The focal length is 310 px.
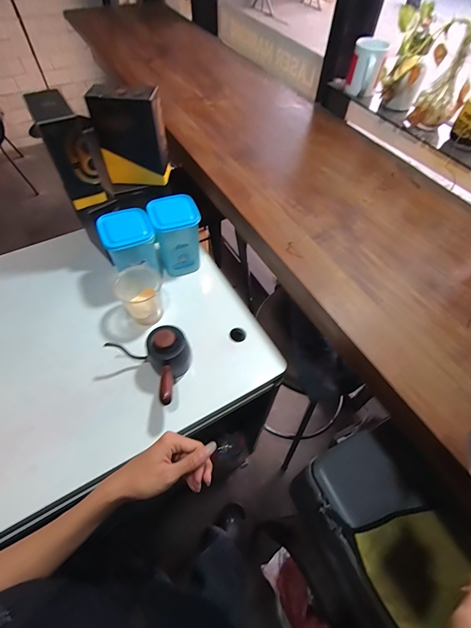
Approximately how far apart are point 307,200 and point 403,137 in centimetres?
39.6

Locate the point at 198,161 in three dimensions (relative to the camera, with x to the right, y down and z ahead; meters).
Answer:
(-0.080, -0.330, 0.677)

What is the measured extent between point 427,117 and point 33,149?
253.9 cm

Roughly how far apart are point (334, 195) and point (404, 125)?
0.280m

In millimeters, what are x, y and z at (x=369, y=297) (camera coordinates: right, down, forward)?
(217, -27, 504)

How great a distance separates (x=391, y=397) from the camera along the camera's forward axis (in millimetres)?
647

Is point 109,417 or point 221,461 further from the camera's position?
point 221,461

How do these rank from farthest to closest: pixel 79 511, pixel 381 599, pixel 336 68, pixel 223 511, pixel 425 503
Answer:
pixel 223 511 → pixel 336 68 → pixel 425 503 → pixel 381 599 → pixel 79 511

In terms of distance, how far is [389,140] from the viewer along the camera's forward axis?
82.2 centimetres

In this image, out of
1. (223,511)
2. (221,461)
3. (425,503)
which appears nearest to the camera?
(425,503)

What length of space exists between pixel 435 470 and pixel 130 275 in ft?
2.195

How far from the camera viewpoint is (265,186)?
660mm

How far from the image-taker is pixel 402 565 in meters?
0.517

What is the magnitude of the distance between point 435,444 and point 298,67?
3.613 feet

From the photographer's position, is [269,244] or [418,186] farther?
[418,186]

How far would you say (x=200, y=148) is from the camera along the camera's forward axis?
2.301 feet

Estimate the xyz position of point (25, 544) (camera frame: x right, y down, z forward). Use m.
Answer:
(-0.240, 0.263, 0.356)

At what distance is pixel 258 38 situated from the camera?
110.3cm

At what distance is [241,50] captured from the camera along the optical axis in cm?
120.2

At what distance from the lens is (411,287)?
51.2cm

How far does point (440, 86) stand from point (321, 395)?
697 mm

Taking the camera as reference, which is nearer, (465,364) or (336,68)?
(465,364)

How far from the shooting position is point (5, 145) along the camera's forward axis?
79.76 inches
